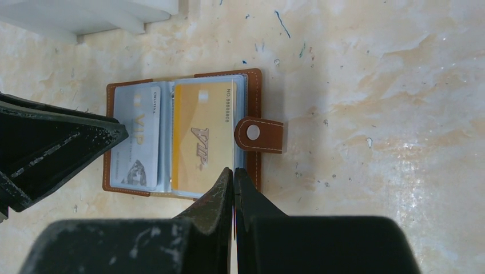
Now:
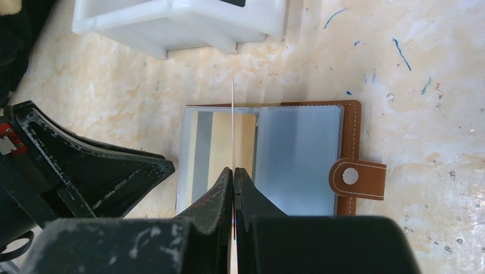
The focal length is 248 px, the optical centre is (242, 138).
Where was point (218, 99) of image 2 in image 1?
[133, 79]
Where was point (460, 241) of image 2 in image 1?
[334, 176]
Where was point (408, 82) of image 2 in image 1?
[289, 48]
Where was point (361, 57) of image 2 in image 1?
[251, 29]
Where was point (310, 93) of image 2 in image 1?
[213, 65]
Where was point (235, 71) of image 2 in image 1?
[146, 50]
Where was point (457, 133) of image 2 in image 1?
[327, 87]
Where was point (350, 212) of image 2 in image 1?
[256, 168]
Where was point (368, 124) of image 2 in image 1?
[262, 88]
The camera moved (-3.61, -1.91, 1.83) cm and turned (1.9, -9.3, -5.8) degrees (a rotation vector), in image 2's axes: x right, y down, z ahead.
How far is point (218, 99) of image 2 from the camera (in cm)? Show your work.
Match in image 1: (133, 79)
Lens distortion: small
Without the rotation = (133, 79) rotated by (-1.9, 9.3, 5.8) degrees = (184, 82)
Shift in x = 184 - 218 = -34 px
Pixels from centre = 184 - 242 = -58 px
Depth = (focal length * move right - pixels from centre * move ahead) / shift = (248 * (-3.61) - (-58) * 1.83) / (-34) = (-895.28 - (-106.14)) / (-34) = -789.14 / (-34) = 23.2 cm
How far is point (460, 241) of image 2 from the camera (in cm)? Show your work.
Match in image 1: (334, 176)
Lens distortion: small
Without the rotation = (334, 176) rotated by (-1.9, 9.3, 5.8) degrees = (379, 200)
Shift in x = 379 - 460 = -81 px
Pixels from centre = 379 - 242 = 137 px
Depth = (focal length * move right - pixels from centre * move ahead) / shift = (248 * (-3.61) - 137 * 1.83) / (-81) = (-895.28 - 250.71) / (-81) = -1145.99 / (-81) = 14.1 cm
